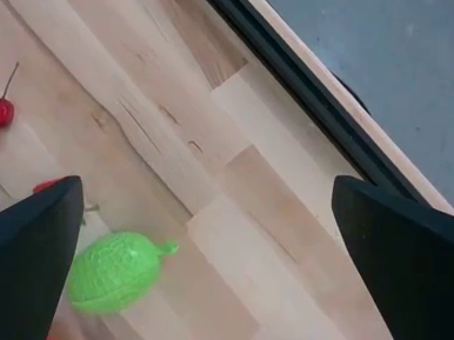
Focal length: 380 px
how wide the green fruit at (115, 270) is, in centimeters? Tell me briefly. A gripper closing on the green fruit at (115, 270) needs an opening of about 4.6cm.
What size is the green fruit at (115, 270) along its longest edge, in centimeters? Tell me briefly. The overall length of the green fruit at (115, 270) works out to 6.4cm.
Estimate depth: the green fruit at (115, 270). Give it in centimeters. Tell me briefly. The range from the camera to the green fruit at (115, 270) is 24.9cm.
